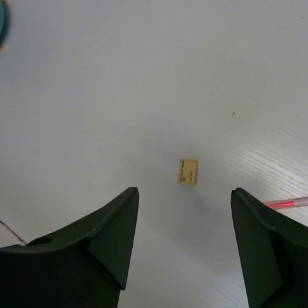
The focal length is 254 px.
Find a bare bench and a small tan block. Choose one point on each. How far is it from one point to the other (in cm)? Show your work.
Bare bench: at (108, 77), depth ≈ 38.0 cm
Small tan block: at (188, 171), depth ≈ 32.2 cm
Gap in the image plane ≈ 18.5 cm
Depth gap = 38.0 - 32.2 = 5.8 cm
Straight-line distance = √(gap in the image plane² + depth gap²) = √(18.5² + 5.8²) = 19.4 cm
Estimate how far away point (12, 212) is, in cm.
40.3
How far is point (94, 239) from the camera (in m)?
0.08
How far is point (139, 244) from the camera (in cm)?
34.3
